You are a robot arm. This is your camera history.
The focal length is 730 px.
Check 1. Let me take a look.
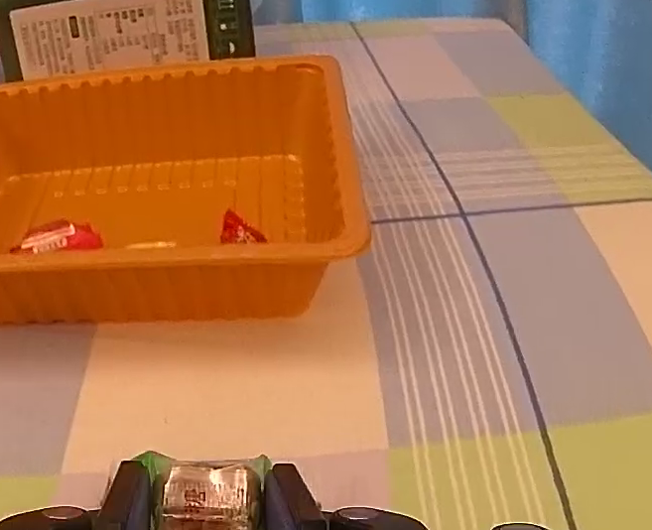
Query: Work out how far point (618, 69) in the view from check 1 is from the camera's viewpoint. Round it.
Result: Roughly 87 centimeters.
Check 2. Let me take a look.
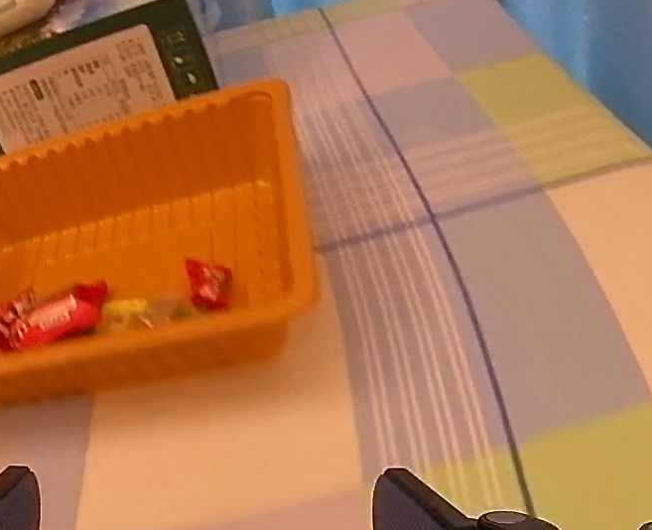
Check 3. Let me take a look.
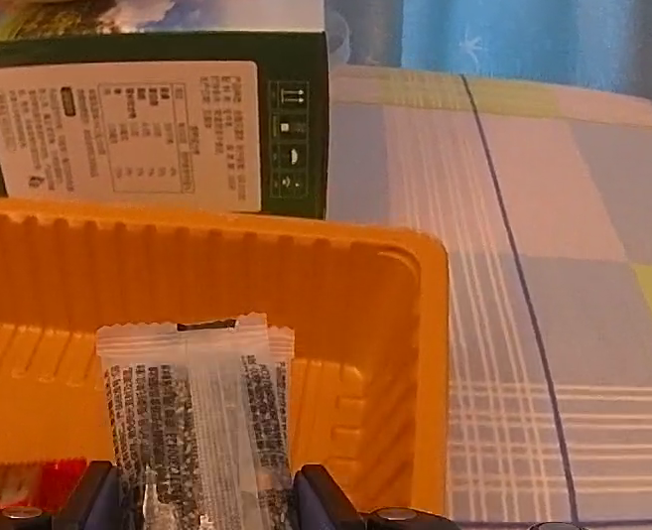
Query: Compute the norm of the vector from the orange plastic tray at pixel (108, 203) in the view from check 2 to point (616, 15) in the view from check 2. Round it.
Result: Roughly 66 centimeters.
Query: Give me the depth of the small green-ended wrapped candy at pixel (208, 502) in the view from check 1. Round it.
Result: Roughly 12 centimeters.
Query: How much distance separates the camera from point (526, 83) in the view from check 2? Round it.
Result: Roughly 56 centimeters.
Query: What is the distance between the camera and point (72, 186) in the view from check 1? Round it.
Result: Roughly 49 centimeters.
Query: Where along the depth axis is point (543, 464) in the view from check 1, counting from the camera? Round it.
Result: Roughly 31 centimeters.
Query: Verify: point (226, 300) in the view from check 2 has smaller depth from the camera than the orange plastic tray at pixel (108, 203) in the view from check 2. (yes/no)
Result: Yes.
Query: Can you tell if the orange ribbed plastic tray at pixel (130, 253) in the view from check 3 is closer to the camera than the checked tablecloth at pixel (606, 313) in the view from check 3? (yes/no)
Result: Yes.
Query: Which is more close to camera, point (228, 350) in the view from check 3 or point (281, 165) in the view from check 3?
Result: Point (228, 350) in the view from check 3.
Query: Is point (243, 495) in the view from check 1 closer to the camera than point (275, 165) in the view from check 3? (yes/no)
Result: Yes.
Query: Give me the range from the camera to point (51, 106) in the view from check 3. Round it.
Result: Roughly 37 centimeters.
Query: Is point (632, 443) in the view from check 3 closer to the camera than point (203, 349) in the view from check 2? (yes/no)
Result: Yes.
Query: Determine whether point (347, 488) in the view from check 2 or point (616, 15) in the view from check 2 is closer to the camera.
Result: Point (347, 488) in the view from check 2.
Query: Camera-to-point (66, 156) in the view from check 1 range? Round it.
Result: Roughly 50 centimeters.
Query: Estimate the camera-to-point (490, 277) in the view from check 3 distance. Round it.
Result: Roughly 41 centimeters.
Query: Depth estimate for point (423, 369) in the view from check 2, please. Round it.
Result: Roughly 38 centimeters.
